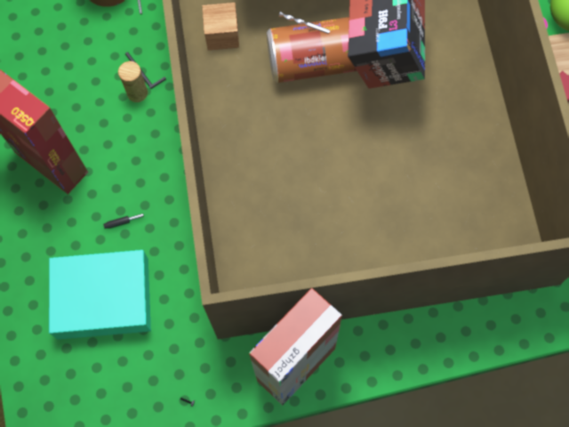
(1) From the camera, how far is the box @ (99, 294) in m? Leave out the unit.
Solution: 1.002
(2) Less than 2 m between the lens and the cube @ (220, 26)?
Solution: Yes.
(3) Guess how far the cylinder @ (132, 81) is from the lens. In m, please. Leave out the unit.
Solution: 1.069
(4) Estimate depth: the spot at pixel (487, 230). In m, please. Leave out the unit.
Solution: 1.056
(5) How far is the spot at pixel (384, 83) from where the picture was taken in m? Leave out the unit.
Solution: 1.032
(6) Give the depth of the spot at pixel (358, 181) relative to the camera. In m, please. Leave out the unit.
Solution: 1.078
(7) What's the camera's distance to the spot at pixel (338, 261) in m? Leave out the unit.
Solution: 1.046
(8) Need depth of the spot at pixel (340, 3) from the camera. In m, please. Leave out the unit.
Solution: 1.160
